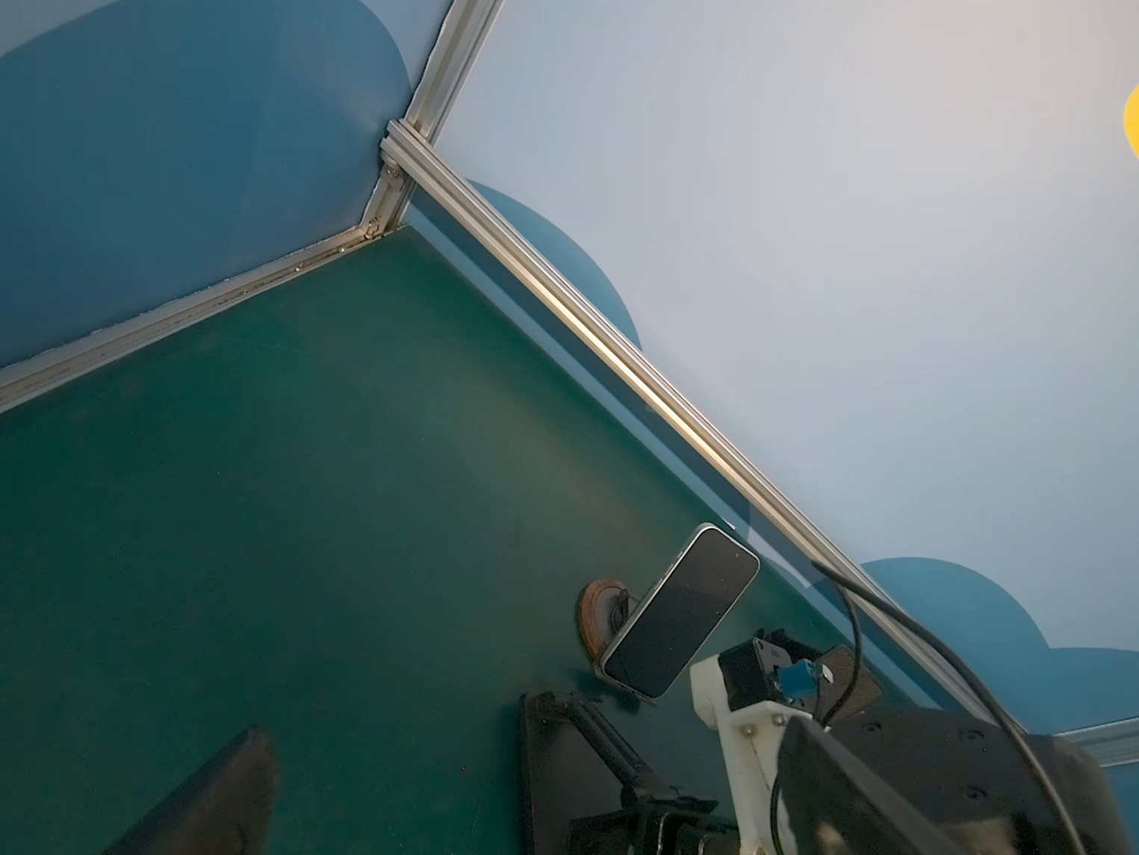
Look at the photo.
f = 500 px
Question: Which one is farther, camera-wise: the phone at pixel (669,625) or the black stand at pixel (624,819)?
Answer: The phone.

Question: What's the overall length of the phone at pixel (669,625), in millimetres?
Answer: 143 millimetres.

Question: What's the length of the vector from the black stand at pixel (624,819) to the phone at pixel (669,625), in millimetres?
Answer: 154 millimetres.

